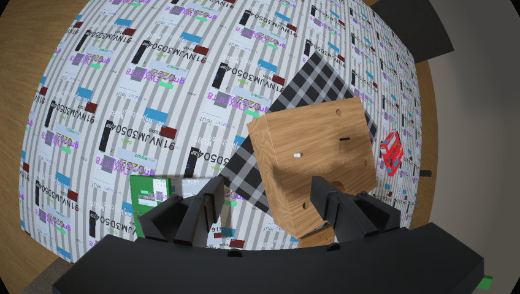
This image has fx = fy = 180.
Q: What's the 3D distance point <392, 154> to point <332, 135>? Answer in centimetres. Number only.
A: 34.0
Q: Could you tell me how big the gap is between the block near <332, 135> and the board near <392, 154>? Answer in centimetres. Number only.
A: 15.9
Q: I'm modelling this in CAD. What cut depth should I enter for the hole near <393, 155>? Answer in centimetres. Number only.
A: 0.3
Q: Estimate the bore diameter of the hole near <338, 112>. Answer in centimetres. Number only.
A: 1.4
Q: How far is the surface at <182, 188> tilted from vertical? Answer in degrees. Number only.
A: 90
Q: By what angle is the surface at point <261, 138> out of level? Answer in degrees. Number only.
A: 90
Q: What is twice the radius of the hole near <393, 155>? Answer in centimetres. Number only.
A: 4.6
